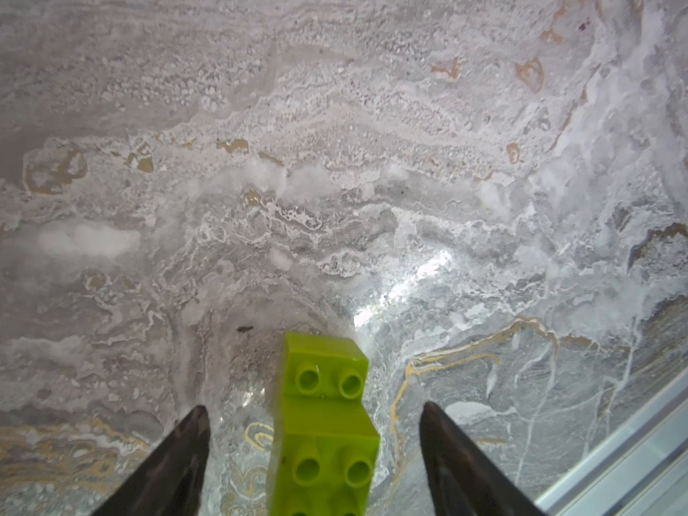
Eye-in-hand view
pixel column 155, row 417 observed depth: 4.4 inches
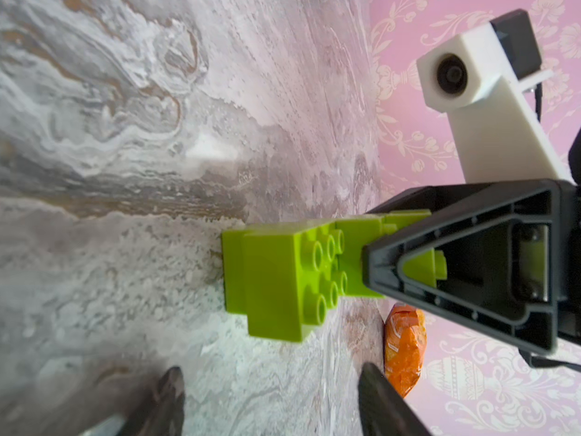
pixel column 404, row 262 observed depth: 5.0 inches
